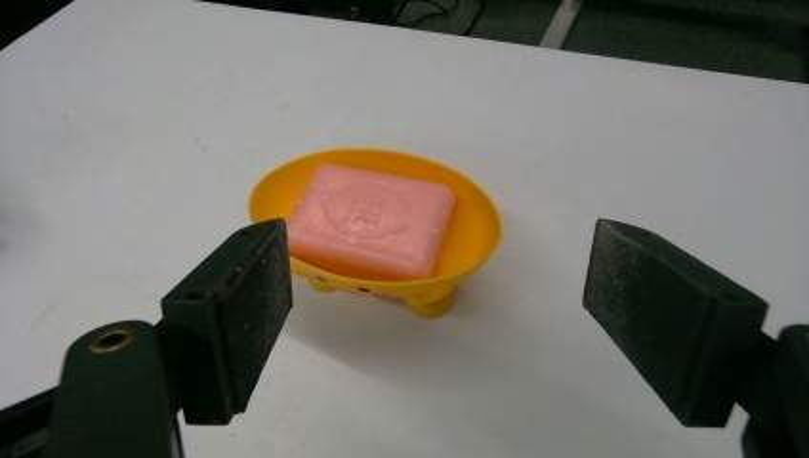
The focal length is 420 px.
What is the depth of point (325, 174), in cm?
21.5
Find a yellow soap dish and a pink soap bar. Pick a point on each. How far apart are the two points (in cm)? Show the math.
Yellow soap dish: pixel (474, 233), depth ≈ 20.1 cm
Pink soap bar: pixel (367, 226), depth ≈ 19.6 cm
Gap in the image plane ≈ 5.1 cm
Depth gap = 20.1 - 19.6 = 0.5 cm
Distance = √(gap in the image plane² + depth gap²) = √(5.1² + 0.5²) = 5.1 cm
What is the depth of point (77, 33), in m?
0.451
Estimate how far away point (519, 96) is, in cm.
31.0
